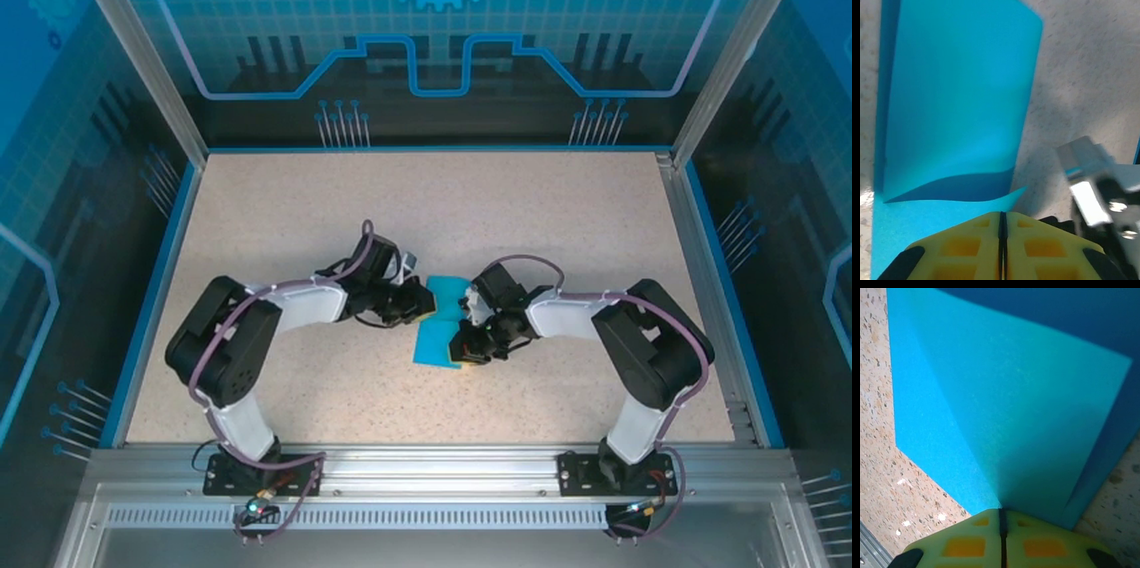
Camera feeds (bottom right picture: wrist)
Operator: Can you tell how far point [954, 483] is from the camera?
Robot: ~10.7 centimeters.
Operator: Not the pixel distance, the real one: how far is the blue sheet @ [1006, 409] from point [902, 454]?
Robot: ~8.4 centimeters.
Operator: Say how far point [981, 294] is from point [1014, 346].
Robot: ~1.6 centimeters.
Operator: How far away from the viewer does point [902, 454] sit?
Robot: ~13.3 centimeters.
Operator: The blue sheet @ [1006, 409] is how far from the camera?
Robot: ~7.3 centimeters.
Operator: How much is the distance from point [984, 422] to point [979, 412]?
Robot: ~0.4 centimeters.
